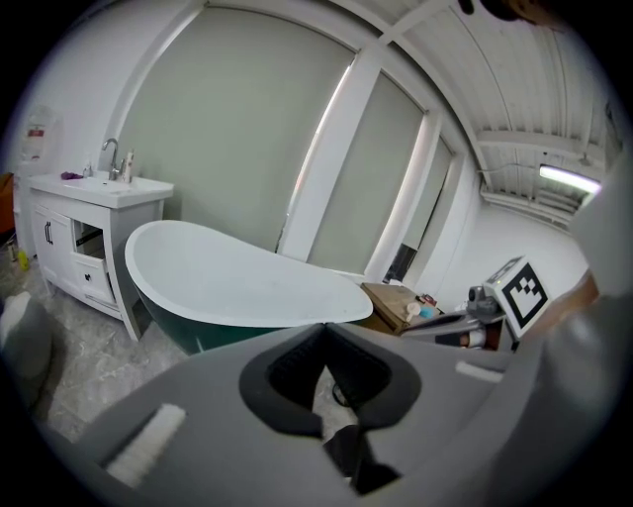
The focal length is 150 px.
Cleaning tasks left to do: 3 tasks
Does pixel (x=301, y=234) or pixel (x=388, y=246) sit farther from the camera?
pixel (x=388, y=246)
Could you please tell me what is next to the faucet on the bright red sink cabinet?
The cabinet is white; a bottle is beside the faucet.
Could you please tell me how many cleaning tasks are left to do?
There are 3 cleaning tasks left to do.
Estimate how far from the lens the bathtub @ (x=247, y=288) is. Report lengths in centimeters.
90.2 cm
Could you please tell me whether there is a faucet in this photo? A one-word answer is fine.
Yes
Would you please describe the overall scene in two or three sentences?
This is a fisheye view of a bright room with white walls, a grey floor and large windows covered by pale shades. A freestanding tub sits in the middle, with a white sink cabinet to its left and a wooden surface holding assorted items to its right. Black gripper fingers are visible in the foreground.
